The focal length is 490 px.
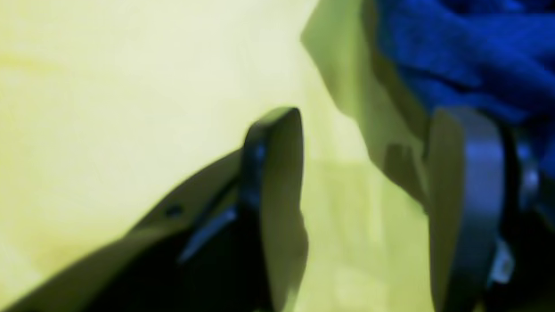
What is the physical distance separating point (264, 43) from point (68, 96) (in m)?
0.061

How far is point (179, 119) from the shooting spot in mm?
162

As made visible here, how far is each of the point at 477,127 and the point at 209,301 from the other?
0.058 meters

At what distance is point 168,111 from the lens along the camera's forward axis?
0.527 feet

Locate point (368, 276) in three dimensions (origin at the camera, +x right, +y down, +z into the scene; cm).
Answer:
(3.6, 4.7, 18.6)

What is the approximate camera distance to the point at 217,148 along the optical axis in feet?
0.543

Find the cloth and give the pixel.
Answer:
[26,20]

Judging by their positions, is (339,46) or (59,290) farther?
(339,46)

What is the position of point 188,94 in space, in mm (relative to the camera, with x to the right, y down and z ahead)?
(-27, -19, 163)

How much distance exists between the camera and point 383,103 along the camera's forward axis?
191mm

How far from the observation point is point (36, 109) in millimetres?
148

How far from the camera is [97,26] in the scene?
6.05 inches

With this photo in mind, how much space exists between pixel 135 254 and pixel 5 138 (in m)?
0.088

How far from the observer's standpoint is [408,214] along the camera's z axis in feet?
0.638

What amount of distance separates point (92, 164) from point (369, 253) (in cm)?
10.0

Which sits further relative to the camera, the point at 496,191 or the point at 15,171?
the point at 15,171

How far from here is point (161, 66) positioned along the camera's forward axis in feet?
0.525

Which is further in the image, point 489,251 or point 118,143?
point 118,143
